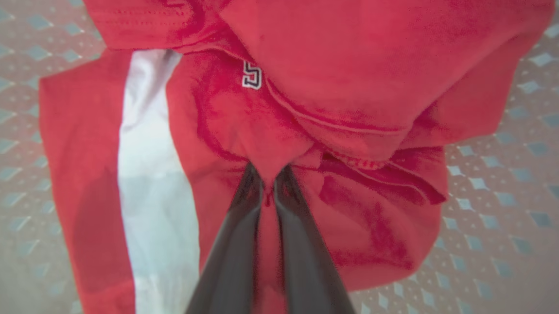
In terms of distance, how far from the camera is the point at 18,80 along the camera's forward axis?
0.100m

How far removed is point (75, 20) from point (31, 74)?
33 mm

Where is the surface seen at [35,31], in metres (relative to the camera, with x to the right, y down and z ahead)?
(-0.113, -0.058, 0.100)

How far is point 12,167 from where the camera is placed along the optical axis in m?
0.107

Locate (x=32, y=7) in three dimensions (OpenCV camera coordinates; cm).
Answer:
(-11.1, -6.7, 9.5)

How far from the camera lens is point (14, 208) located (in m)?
0.110

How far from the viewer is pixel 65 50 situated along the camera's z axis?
0.110 meters

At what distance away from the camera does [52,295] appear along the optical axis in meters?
0.116

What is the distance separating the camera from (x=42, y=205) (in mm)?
121

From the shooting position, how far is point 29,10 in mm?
95

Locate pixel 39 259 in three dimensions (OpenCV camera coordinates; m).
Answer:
(-0.128, 0.055, 0.119)

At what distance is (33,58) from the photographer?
0.340 ft

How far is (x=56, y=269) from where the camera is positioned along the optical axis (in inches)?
4.83
